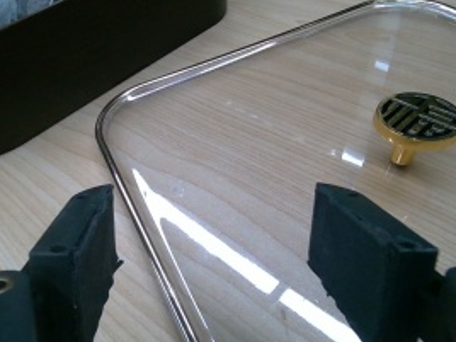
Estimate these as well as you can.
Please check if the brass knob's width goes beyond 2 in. no
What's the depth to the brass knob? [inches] 5.9 in
